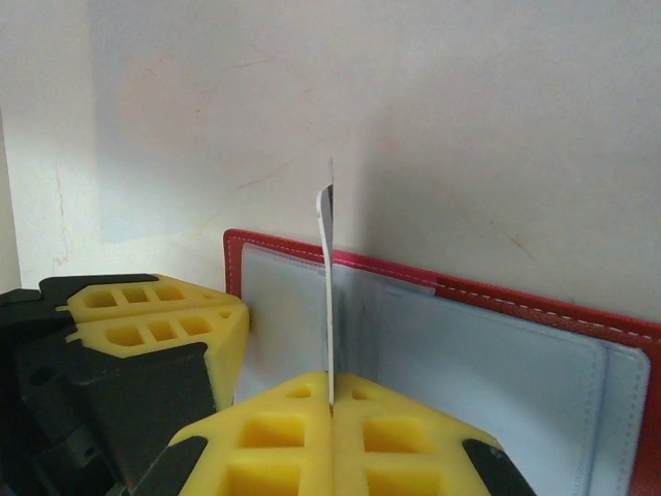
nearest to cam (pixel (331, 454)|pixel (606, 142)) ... pixel (331, 454)
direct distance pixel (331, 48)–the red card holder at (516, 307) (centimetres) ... 9.5
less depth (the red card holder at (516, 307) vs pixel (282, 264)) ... red card holder at (516, 307)
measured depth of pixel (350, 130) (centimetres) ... 12.7
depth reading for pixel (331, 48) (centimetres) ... 12.8
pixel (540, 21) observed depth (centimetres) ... 8.8
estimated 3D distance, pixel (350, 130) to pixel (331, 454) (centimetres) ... 9.5
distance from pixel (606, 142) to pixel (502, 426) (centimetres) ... 7.2
